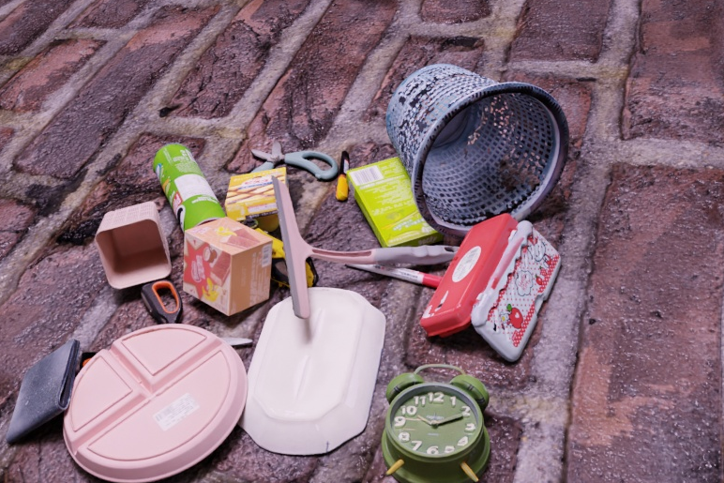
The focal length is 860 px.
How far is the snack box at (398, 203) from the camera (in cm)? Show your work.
Opposite edges: (370, 163), (415, 245)
Physical span ≈ 13.4 cm
Span in the image = √((415 − 370)² + (245 − 163)²) = 94 px
Depth = focal length × physical span ÷ span in the image = 860 × 13.4 ÷ 94 = 122.6 cm
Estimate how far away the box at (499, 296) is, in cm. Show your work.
Opposite edges: (503, 213), (447, 335)
Physical span ≈ 17.0 cm
Span in the image = √((503 − 447)² + (335 − 213)²) = 134 px
Depth = focal length × physical span ÷ span in the image = 860 × 17.0 ÷ 134 = 109.1 cm
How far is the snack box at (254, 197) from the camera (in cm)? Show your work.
Opposite edges: (229, 181), (285, 181)
Physical span ≈ 8.2 cm
Span in the image = 285 − 229 = 56 px
Depth = focal length × physical span ÷ span in the image = 860 × 8.2 ÷ 56 = 125.9 cm
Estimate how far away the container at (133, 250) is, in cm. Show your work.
Opposite edges: (122, 208), (141, 284)
Physical span ≈ 11.2 cm
Span in the image = √((141 − 122)² + (284 − 208)²) = 78 px
Depth = focal length × physical span ÷ span in the image = 860 × 11.2 ÷ 78 = 123.5 cm
